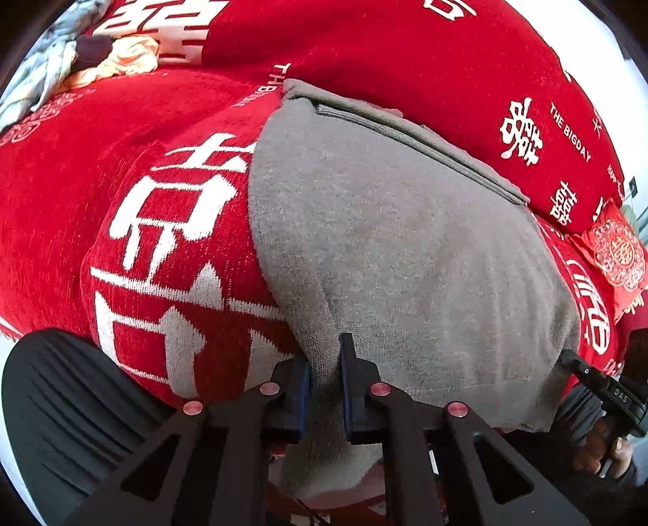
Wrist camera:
1. How far do you reckon the grey knit garment seen at (405, 251) is from the surface at (331, 361), in millimetres?
83 mm
2. How far from the camera would you say the red sofa cover seen at (122, 170) is, in millimetres?
128 mm
3. what depth is the grey knit garment seen at (405, 251) at
Measure in millimetres.
147 mm
4. i need the depth for the surface at (470, 86)
Measure in millimetres.
353 mm
5. Distance of the surface at (313, 473) from the lens, in millimetres?
95 mm
